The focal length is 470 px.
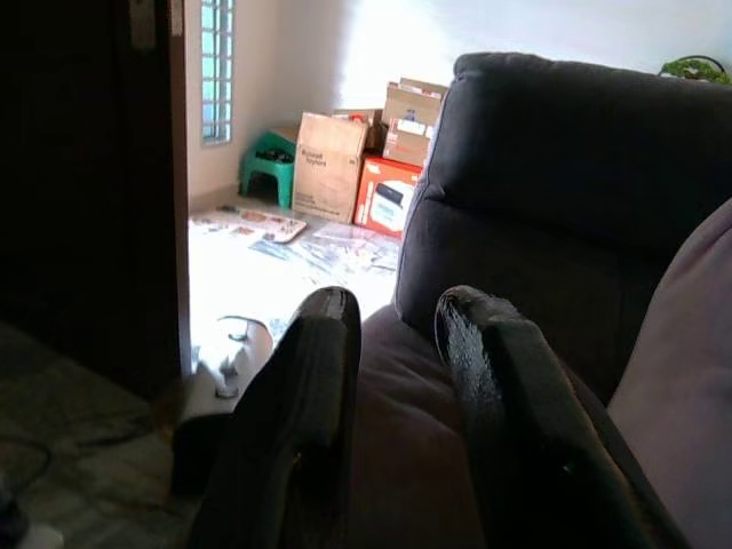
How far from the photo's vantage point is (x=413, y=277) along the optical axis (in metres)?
0.65

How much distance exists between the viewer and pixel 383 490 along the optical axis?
1.282ft

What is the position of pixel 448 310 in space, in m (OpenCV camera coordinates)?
(0.017, 0.008, 0.099)

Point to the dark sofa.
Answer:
(572, 160)

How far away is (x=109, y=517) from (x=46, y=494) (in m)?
0.14

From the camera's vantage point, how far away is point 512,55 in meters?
0.61

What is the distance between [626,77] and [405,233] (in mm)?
344

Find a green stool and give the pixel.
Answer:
(264, 164)

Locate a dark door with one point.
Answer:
(93, 172)

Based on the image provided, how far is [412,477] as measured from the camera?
41.3 cm

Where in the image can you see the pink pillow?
[686,366]

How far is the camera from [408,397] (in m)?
0.51

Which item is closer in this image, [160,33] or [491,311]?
[491,311]

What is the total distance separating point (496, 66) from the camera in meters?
0.60

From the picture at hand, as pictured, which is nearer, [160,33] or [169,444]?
[160,33]

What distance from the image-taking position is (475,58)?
24.76 inches

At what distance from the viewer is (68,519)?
84.6 centimetres

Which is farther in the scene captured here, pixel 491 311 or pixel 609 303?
pixel 609 303

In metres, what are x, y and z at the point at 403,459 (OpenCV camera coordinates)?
(0.033, 0.174, 0.428)

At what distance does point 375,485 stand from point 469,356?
352 mm

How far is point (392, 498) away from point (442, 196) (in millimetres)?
397
